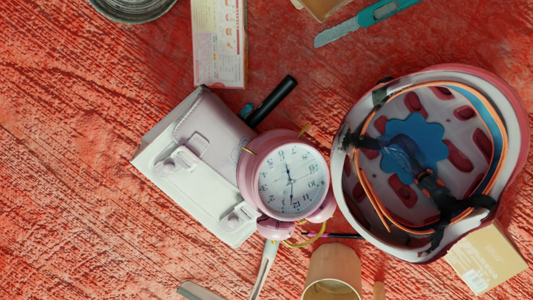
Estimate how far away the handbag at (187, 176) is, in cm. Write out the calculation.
Edges: (145, 133), (256, 231)
Actual size ≈ 20.5 cm
Size in pixels = √((256 - 145)² + (231 - 133)²) = 148 px
Focal length ≈ 490 px
Distance from the camera = focal length × actual size / size in pixels = 490 × 20.5 / 148 = 67.9 cm
